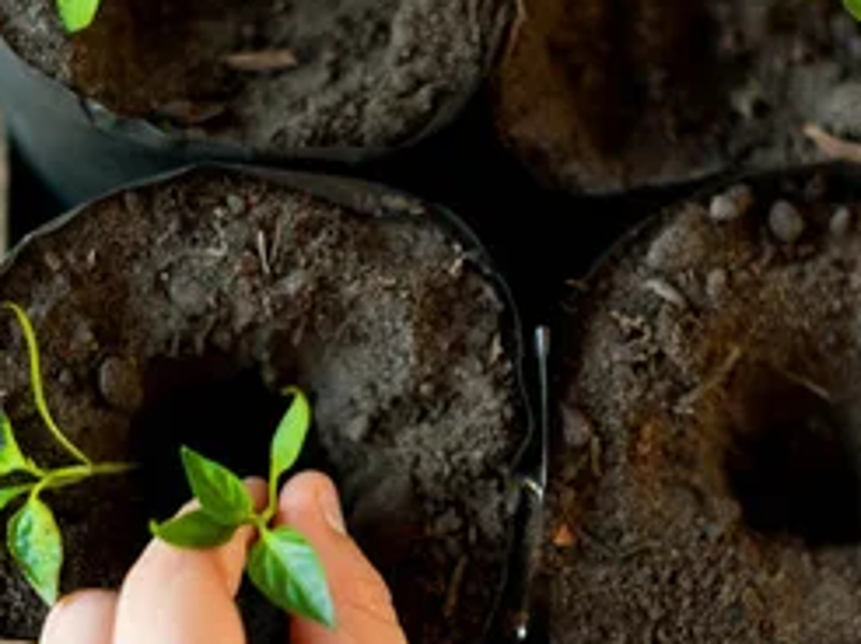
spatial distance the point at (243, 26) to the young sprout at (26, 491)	3.5 inches.
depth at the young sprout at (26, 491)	19.7 inches.
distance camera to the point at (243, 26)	20.9 inches.
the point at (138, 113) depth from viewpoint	20.6 inches.
